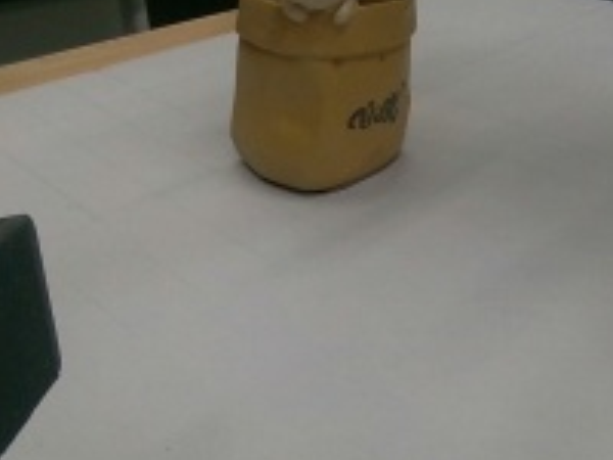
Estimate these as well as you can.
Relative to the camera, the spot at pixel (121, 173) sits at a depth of 31.6 cm.
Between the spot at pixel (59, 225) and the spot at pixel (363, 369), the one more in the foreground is the spot at pixel (363, 369).
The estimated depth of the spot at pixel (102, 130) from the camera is 35.5 cm.
